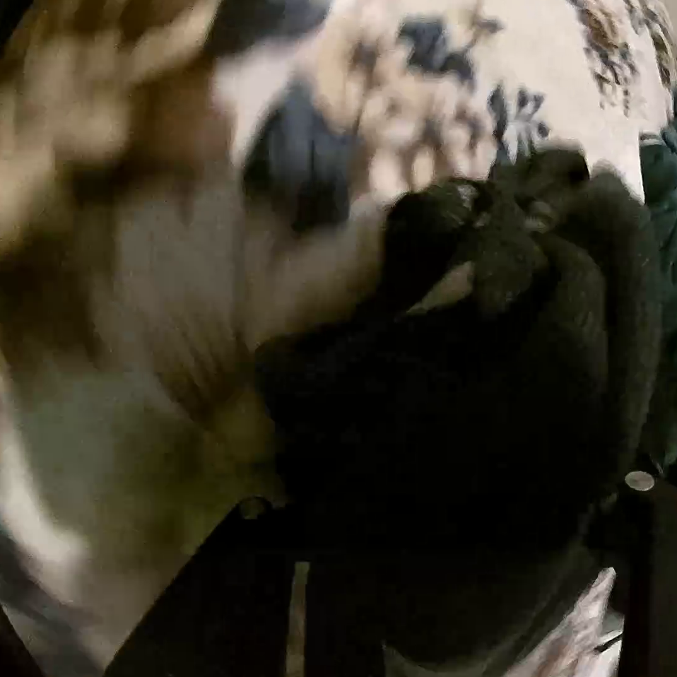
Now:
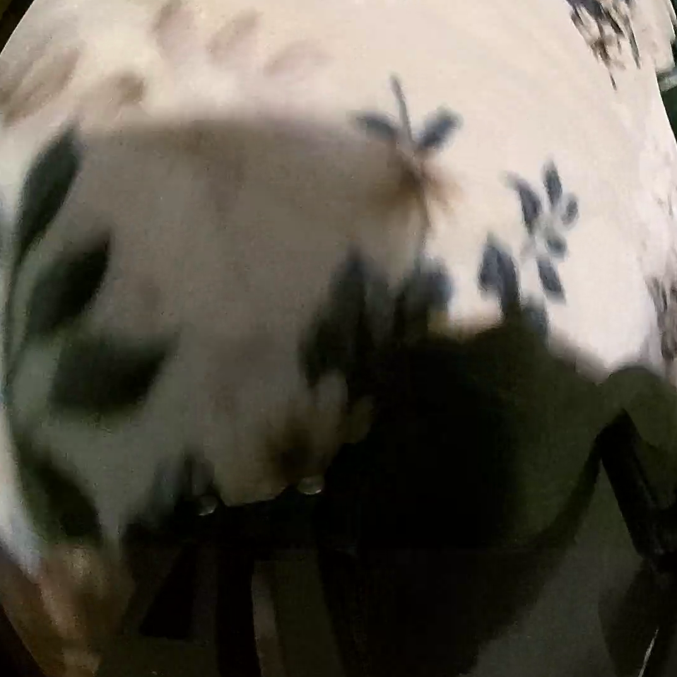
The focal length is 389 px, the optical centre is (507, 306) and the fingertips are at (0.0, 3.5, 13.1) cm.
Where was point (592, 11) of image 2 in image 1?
[600, 56]
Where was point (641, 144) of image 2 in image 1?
[613, 161]
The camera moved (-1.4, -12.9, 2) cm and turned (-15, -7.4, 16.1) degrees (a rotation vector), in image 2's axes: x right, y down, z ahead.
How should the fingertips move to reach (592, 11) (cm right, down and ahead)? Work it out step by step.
In image 1: (600, 56)
Lens distortion: too large to triangulate
Estimated depth ≈ 21.6 cm
Right of the camera ≈ 6.1 cm
Down from the camera ≈ -21.3 cm
From the fingertips = (right, down, depth) − fingertips = (6.1, -21.3, 21.6) − (0.0, 3.5, 13.1) = (6.1, -24.8, 8.5) cm
If I closed now, would that point be between the fingertips? no
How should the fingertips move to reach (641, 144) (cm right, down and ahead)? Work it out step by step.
In image 1: (613, 161)
Lens distortion: noticeable, but triangulation still works here
Without the rotation = (613, 161) rotated by (15, 7.4, -16.1) degrees = (621, -18)
Parallax in y = -18 − 144 = -162 px
Pixels from centre = -18 − 306 = -324 px
Depth = (focal length × move down − pixels from centre × move ahead) / parallax = (389 × (-12.9) − (-324) × 2) / (-162) = (-5018.1 − (-648)) / (-162) = -4370.1 / (-162) = 27.0 cm
Right of the camera ≈ 10.4 cm
Down from the camera ≈ -12.6 cm
From the fingertips = (right, down, depth) − fingertips = (10.4, -12.6, 27.0) − (0.0, 3.5, 13.1) = (10.4, -16.1, 13.9) cm
If I closed now, would that point be between the fingertips? no
